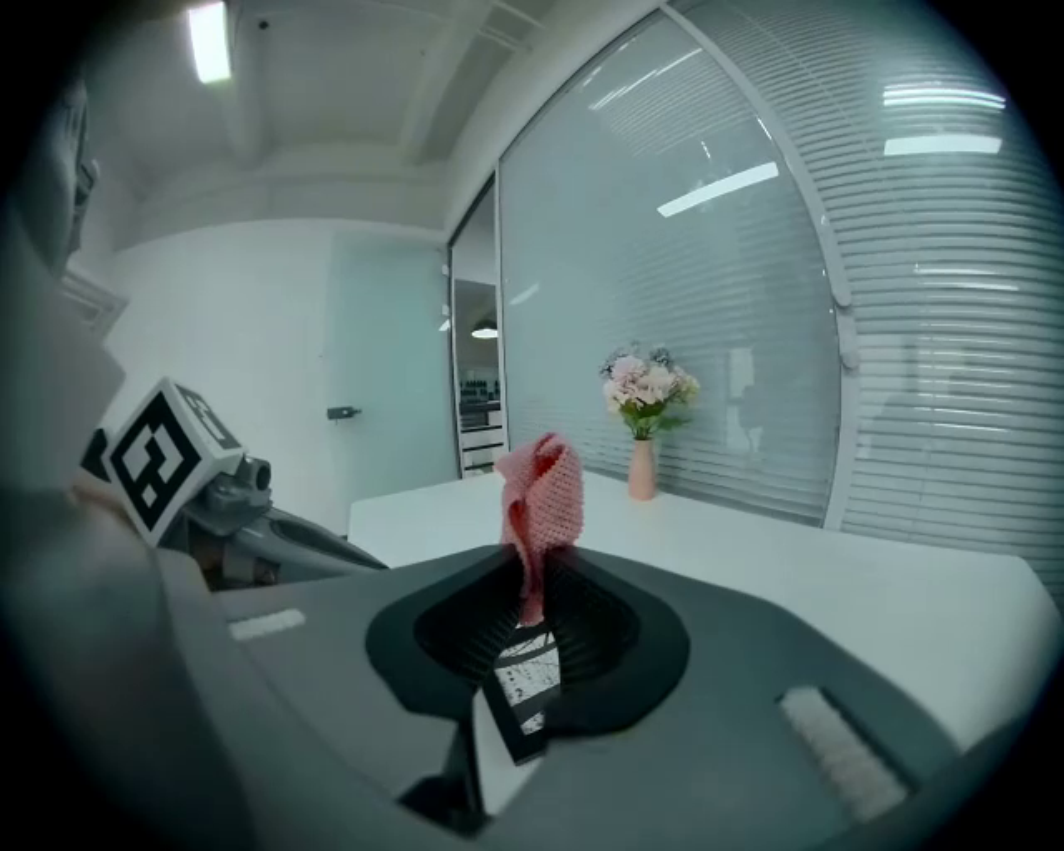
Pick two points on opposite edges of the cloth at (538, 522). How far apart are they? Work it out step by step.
Physical span ≈ 3.4 cm
Opposite edges: (505, 525), (583, 519)
Span in the image = √((583 - 505)² + (525 - 519)²) = 78 px
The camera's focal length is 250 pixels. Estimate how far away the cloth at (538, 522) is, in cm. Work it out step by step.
Distance = focal length × physical span / span in the image = 250 × 3.4 / 78 = 10.9 cm
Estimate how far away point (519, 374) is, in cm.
100.4
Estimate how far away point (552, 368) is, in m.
0.827
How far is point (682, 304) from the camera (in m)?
0.453
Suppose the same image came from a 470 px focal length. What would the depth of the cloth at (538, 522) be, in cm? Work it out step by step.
Distance = focal length × physical span / span in the image = 470 × 3.4 / 78 = 20.5 cm
